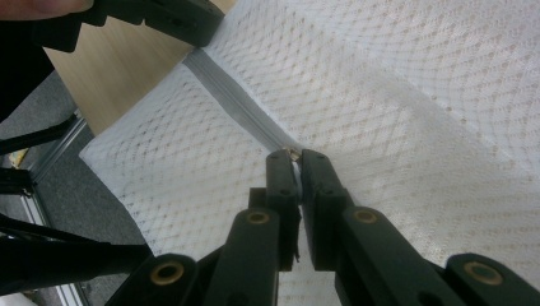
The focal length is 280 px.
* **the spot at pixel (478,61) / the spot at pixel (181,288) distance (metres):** 0.150
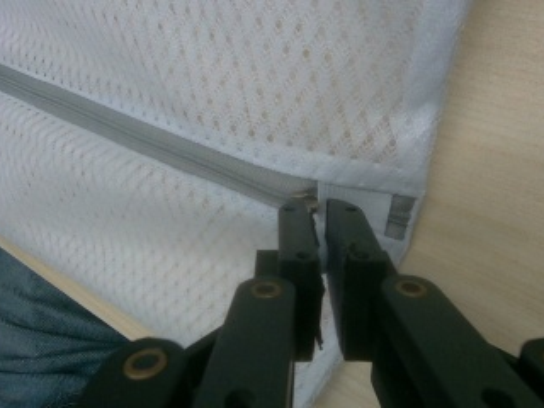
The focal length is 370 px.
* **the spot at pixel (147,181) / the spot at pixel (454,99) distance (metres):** 0.133
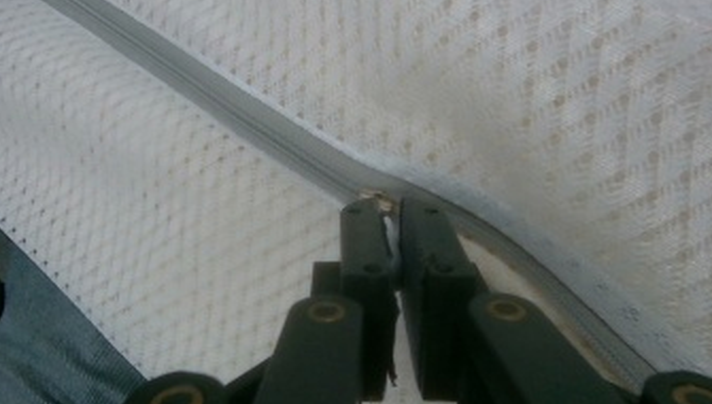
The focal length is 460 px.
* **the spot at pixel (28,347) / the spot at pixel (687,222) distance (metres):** 0.283
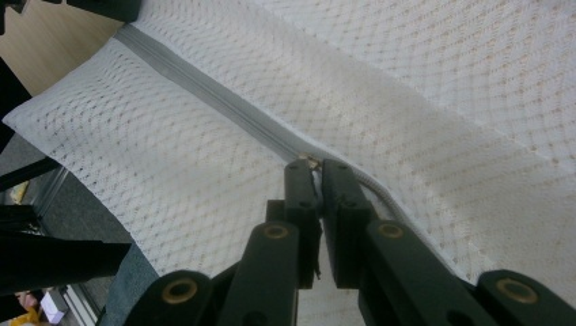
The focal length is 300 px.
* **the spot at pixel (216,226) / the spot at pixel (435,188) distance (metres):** 0.110
